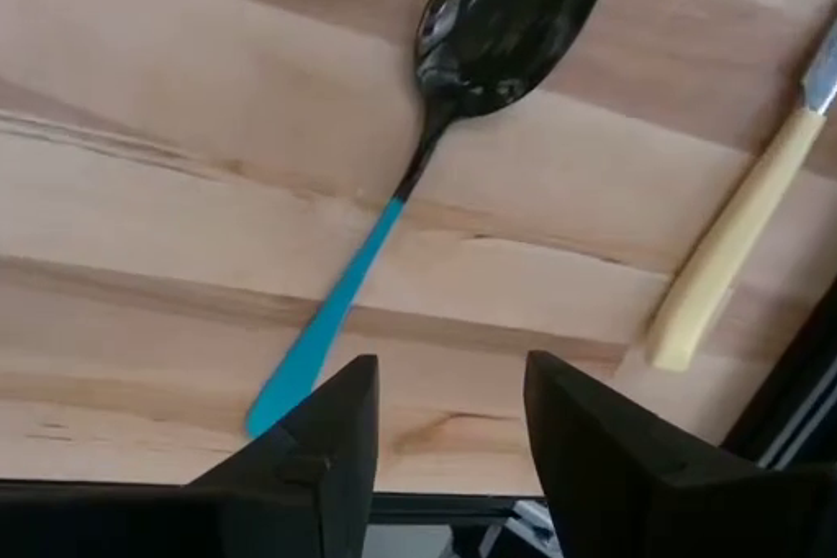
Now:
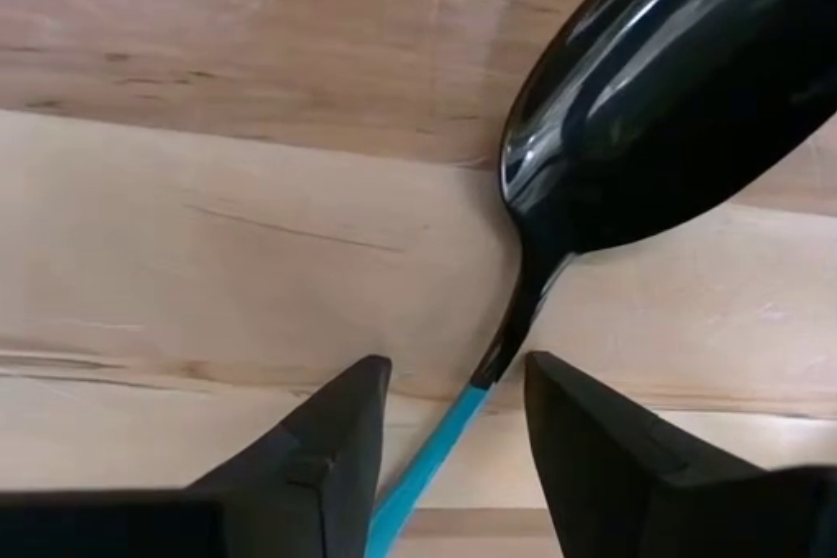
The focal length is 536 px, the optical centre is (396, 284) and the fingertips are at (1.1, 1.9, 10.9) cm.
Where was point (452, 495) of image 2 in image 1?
[375, 294]
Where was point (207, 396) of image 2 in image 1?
[244, 190]
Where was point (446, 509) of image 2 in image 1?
[370, 308]
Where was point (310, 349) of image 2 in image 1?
[303, 162]
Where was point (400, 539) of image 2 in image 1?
[340, 332]
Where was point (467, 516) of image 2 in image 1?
[385, 317]
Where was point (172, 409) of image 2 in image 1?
[222, 198]
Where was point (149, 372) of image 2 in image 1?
[209, 165]
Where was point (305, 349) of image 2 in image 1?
[300, 162]
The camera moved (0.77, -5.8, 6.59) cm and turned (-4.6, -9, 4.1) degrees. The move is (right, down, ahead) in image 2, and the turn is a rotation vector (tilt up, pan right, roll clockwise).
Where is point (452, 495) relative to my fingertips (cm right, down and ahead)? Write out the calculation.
Match in image 1: (375, 294)
Lens distortion: small
With the camera's turn undone = (375, 294) rotated by (4.6, 9, -4.1) degrees = (459, 249)
Disparity in y = 249 − 495 = -246 px
Pixels from centre = 249 − 284 = -35 px
Depth = (focal length × move down − pixels from centre × move ahead) / disparity = (536 × (-5.8) − (-35) × 6.59) / (-246) = (-3108.8 − (-230.65)) / (-246) = -2878.15 / (-246) = 11.7 cm
Right of the camera = (x − centre x) × depth / focal length = (452 − 396) × 11.7 / 536 = 1.2 cm
Down from the camera = (y − centre y) × depth / focal length = (495 − 284) × 11.7 / 536 = 4.6 cm
From the fingertips = (right, down, depth) − fingertips = (1.2, 4.6, 11.7) − (1.1, 1.9, 10.9) = (0.1, 2.7, 0.8) cm
Between the fingers? no
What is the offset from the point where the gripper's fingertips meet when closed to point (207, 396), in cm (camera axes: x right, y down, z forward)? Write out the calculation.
Match in image 1: (244, 190)
Lens distortion: small
With the camera's turn undone = (244, 190) rotated by (4.6, 9, -4.1) degrees = (322, 157)
Disparity in y = 157 − 396 = -239 px
Pixels from centre = 157 − 284 = -127 px
Depth = (focal length × move down − pixels from centre × move ahead) / disparity = (536 × (-5.8) − (-127) × 6.59) / (-239) = (-3108.8 − (-836.93)) / (-239) = -2271.87 / (-239) = 9.5 cm
Right of the camera = (x − centre x) × depth / focal length = (207 − 396) × 9.5 / 536 = -3.3 cm
Down from the camera = (y − centre y) × depth / focal length = (396 − 284) × 9.5 / 536 = 2.0 cm
From the fingertips = (right, down, depth) − fingertips = (-3.3, 2.0, 9.5) − (1.1, 1.9, 10.9) = (-4.4, 0.1, -1.4) cm
Between the fingers? maybe
